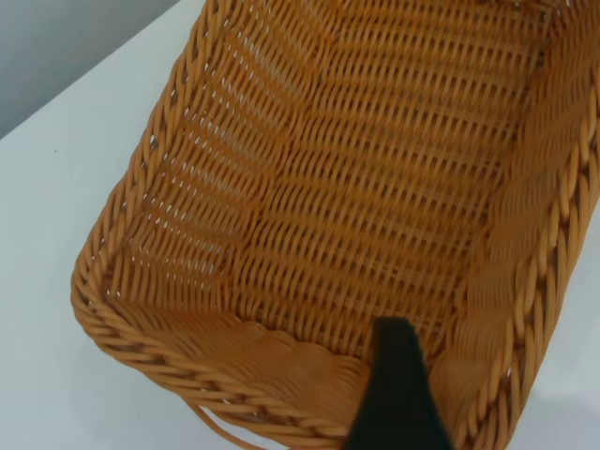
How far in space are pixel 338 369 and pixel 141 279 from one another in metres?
0.111

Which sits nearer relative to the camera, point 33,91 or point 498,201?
point 498,201

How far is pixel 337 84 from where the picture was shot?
35.8cm

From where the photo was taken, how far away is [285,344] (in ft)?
1.009

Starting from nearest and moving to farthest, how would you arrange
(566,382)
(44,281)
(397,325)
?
(397,325), (566,382), (44,281)

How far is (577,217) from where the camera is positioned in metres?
0.217

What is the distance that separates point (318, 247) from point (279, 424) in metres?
0.127

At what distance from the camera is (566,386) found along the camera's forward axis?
0.917 ft

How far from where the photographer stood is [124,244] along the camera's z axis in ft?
0.945

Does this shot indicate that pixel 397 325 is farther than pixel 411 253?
No

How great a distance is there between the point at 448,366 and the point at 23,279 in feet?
0.940

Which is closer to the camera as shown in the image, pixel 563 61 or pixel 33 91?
pixel 563 61

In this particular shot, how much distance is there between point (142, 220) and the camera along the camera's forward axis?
29.5 centimetres

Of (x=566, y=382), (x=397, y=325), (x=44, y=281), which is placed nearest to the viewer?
(x=397, y=325)

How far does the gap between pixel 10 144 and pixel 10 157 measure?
12mm

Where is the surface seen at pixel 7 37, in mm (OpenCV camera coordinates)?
(-227, -148, 440)

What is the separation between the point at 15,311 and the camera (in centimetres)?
38.7

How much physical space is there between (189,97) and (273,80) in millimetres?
61

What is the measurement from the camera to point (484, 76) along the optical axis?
32.8 centimetres

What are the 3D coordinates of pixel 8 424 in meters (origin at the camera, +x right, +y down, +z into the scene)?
(-0.186, 0.120, 0.362)

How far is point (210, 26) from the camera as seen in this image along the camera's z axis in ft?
1.000

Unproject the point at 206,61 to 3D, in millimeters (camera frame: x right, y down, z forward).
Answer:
(-53, -91, 306)
